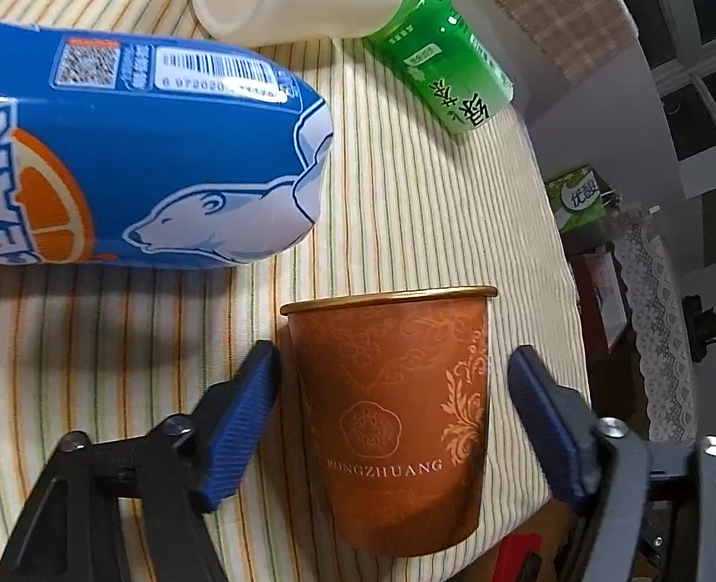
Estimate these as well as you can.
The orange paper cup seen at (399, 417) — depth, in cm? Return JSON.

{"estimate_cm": 9.9}

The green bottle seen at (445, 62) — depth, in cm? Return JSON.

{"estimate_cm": 21.7}

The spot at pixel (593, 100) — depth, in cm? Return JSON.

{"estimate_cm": 45.0}

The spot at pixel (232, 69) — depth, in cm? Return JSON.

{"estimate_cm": 7.6}

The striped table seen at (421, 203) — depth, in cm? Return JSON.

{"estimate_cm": 22.5}

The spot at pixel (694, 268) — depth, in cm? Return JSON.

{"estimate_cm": 154.8}

